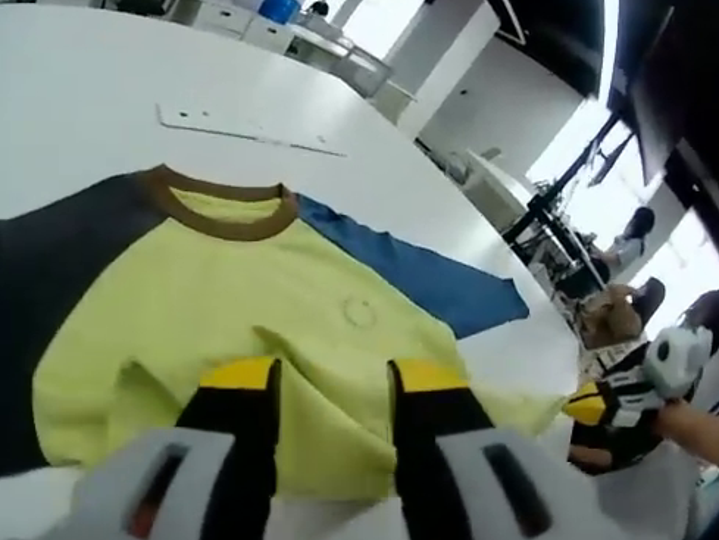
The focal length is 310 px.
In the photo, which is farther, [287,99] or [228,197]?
[287,99]

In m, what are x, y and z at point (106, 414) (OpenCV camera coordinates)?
(-0.110, 0.071, 0.094)

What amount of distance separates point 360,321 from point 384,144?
0.524 metres

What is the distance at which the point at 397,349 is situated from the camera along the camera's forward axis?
24.9 centimetres

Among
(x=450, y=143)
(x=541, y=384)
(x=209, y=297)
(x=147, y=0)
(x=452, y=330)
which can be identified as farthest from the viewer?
(x=450, y=143)

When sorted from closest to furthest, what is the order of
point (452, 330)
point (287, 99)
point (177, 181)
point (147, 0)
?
point (177, 181) < point (452, 330) < point (287, 99) < point (147, 0)

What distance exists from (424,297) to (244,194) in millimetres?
208

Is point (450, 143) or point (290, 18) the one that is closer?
point (290, 18)

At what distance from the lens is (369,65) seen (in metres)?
2.303

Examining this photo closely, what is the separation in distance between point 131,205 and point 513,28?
5373 mm

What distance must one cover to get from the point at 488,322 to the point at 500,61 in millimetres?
5375

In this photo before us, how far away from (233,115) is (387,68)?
98.32 inches

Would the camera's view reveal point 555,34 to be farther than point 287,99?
Yes

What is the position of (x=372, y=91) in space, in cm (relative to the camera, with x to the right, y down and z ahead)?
(14.1, -152.0, 235.7)

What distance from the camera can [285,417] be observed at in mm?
138

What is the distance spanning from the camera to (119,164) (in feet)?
0.614

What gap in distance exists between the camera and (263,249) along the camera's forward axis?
0.233 meters

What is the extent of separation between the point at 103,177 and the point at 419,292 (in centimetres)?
31.8

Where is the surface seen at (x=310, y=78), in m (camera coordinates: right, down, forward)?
(-0.130, -0.539, 0.751)

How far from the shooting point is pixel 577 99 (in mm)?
3358

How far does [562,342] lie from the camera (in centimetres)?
54.9

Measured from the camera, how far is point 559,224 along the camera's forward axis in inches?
28.53

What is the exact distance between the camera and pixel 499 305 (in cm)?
44.2
